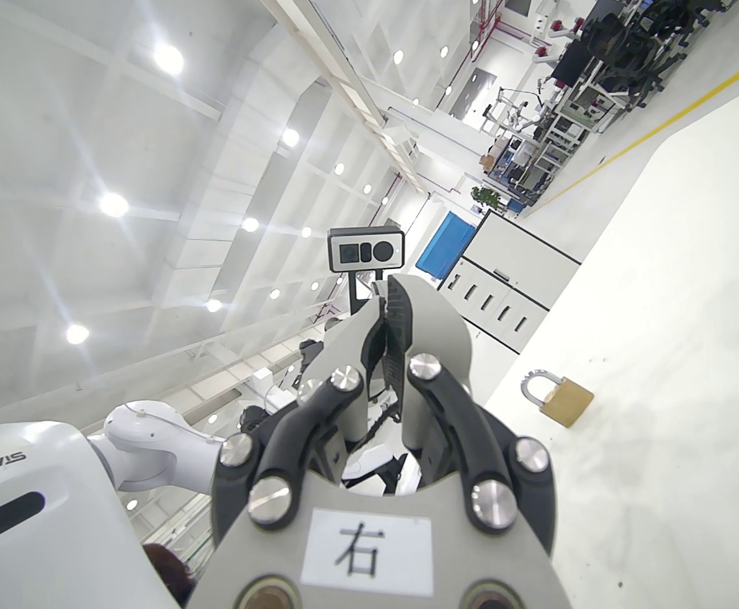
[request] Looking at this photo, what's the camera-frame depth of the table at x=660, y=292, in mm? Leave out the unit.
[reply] 287
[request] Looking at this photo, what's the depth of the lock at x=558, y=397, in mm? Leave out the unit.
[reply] 309
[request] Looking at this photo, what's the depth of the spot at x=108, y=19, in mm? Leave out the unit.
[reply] 2114
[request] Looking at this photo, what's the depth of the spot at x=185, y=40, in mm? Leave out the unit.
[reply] 2687
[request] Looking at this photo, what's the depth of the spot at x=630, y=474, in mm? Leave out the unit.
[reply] 215
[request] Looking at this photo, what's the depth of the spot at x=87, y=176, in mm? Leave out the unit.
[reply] 2642
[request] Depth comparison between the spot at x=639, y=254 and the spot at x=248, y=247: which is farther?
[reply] spot at x=248, y=247
